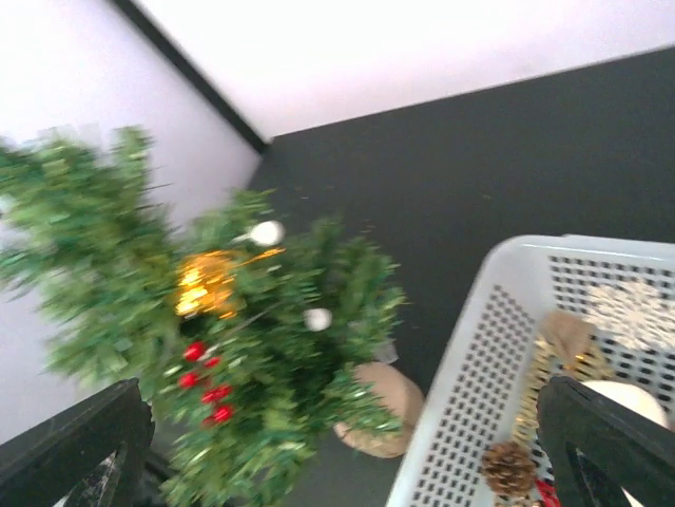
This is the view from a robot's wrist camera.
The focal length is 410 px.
Measured from the fingertips, the foliage at <99, 248> is 18.1 cm away.
Along the tool axis, the white basket at <533, 275> sits beyond the tool tip by 28.3 cm.
The lateral shift required before the jaws line up with the white basket at <533, 275> is 18.7 cm right.
